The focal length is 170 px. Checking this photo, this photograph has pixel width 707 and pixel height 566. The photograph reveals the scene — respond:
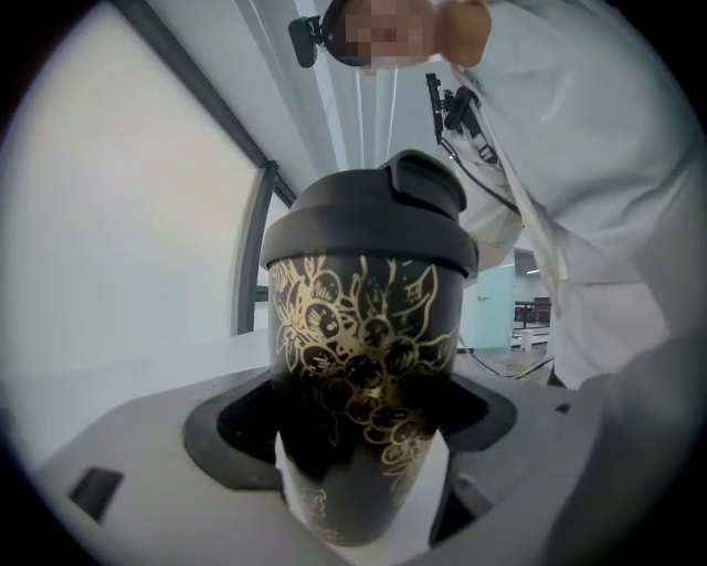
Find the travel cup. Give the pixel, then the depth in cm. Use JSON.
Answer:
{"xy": [360, 365], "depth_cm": 6.8}

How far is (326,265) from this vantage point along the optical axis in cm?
6.6

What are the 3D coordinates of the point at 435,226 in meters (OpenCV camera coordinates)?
(0.033, -0.025, 0.064)

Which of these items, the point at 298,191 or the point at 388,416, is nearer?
the point at 388,416

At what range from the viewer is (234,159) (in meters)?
0.700

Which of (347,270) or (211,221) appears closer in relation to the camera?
(347,270)

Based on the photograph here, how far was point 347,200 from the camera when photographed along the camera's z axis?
6.6cm

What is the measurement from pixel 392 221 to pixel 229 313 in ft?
3.559

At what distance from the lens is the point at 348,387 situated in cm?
6.9

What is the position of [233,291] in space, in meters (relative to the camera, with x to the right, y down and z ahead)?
(-0.725, 0.039, 0.856)

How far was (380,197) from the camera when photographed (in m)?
0.066

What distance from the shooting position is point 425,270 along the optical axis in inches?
2.59

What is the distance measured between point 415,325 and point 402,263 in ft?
0.090

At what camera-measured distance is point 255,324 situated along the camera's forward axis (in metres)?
1.046

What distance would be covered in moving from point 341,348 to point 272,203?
55.57 inches

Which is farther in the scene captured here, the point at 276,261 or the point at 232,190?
the point at 232,190

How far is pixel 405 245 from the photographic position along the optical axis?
6.2 cm

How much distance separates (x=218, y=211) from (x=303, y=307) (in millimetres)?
1001
